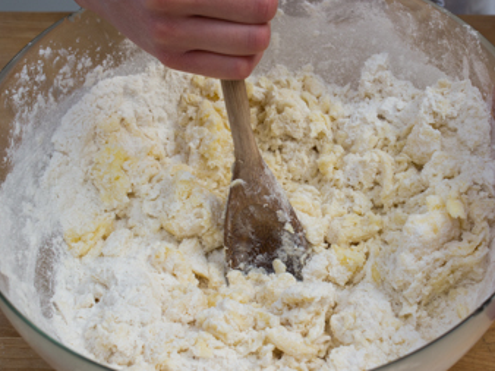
The z-distance from the camera to the wooden spoon seen at column 257, row 201 is 53.5 cm.
